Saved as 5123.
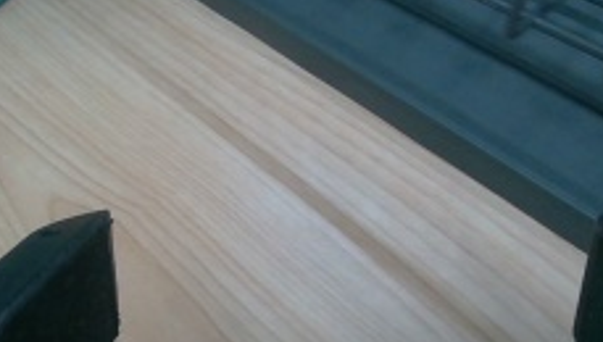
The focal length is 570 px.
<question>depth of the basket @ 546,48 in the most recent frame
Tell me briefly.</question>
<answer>Approximately 17.8 centimetres.</answer>
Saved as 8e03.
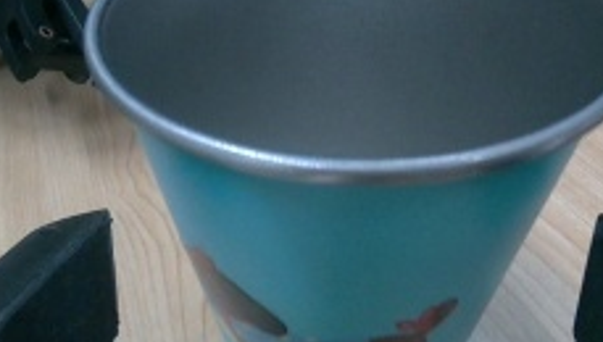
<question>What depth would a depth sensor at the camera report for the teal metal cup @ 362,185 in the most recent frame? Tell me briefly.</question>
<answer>Somewhere near 6.5 centimetres.</answer>
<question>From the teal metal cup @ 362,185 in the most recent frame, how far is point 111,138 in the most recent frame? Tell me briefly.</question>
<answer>The distance is about 20.7 centimetres.</answer>
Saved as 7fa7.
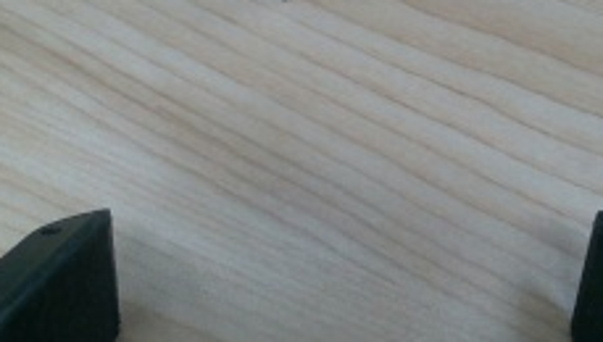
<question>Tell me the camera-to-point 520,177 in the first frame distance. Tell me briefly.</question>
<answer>I'd say 16.2 centimetres.</answer>
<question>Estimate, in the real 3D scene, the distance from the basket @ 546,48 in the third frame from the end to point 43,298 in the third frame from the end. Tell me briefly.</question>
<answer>approx 16.1 centimetres</answer>
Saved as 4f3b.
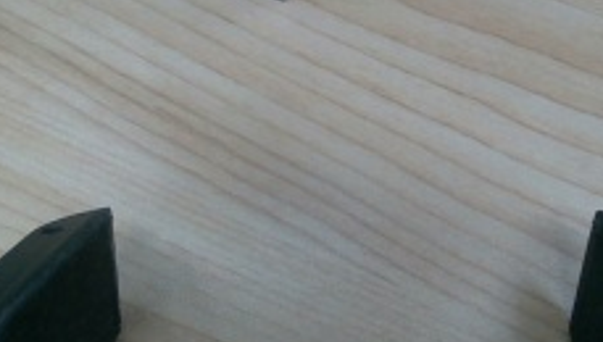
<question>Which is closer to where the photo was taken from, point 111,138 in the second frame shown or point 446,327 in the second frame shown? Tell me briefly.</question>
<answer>Should be point 446,327 in the second frame shown.</answer>
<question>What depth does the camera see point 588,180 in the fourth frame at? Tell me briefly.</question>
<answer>Close to 11.6 centimetres.</answer>
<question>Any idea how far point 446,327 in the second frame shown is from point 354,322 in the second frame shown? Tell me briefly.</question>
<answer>Just about 2.0 centimetres.</answer>
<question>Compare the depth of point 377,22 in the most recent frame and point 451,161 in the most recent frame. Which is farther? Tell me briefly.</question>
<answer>Point 377,22 in the most recent frame.</answer>
